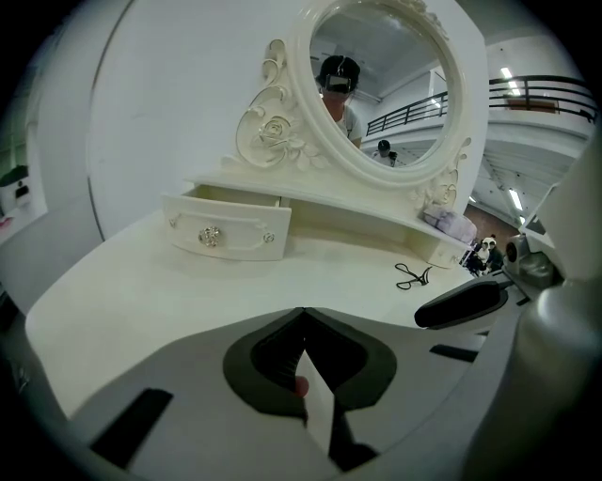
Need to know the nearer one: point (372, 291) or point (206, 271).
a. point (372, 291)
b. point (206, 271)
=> b
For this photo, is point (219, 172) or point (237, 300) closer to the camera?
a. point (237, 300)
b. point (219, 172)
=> a
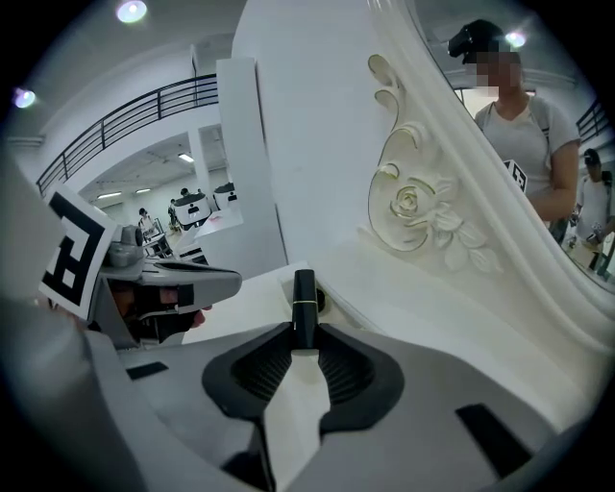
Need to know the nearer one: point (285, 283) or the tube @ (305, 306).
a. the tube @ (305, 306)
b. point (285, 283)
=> a
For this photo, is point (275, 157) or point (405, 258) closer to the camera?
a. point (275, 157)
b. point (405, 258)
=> b
